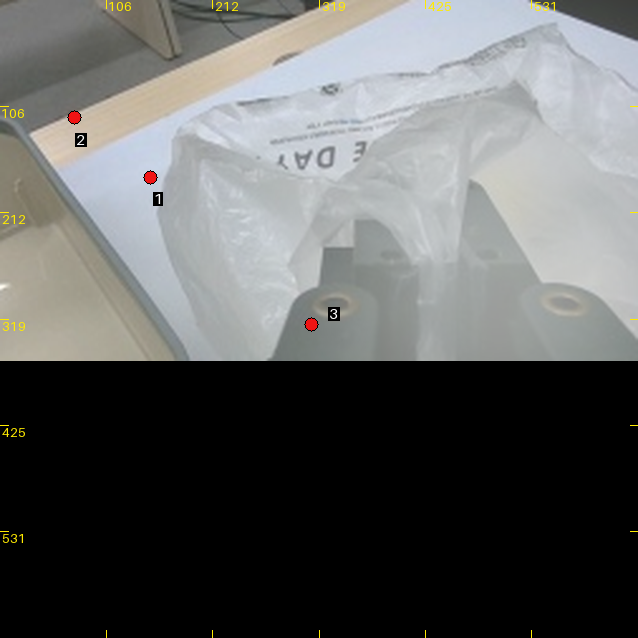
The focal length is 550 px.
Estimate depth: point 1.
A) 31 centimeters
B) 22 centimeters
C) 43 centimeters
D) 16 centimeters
C

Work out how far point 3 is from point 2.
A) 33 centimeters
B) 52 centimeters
B

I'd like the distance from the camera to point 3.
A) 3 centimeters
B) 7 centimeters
B

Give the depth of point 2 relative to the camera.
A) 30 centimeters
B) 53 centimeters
B

